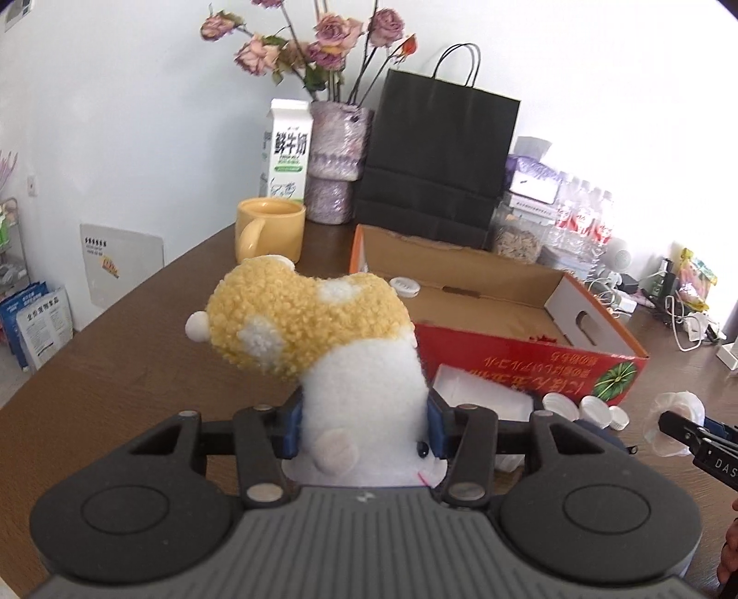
> What depth does the camera see point [286, 234] at?
roughly 17.0 inches
> Tell me the distance between point [286, 234] and point [307, 50].
roughly 12.4 inches
> Please estimate how far point [345, 349] lies from point [163, 346].
roughly 9.4 inches
> how far apart point [320, 459] and point [547, 438]
roughly 2.7 inches
> Farther one, point [163, 346] or point [345, 349]?
point [163, 346]
> Estimate depth: point [547, 438].
roughly 3.0 inches
> How much distance separates the camera from point [157, 334]?
roughly 11.3 inches
> For this image, determine the depth of point [320, 459].
roughly 4.0 inches
